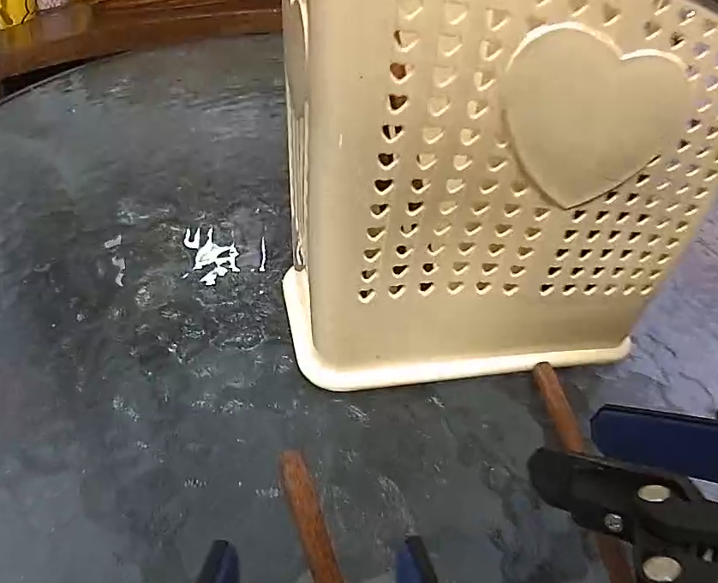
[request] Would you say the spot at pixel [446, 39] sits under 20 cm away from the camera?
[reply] yes
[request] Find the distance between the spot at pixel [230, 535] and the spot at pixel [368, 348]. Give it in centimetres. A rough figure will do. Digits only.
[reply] 7
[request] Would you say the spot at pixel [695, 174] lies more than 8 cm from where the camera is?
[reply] yes
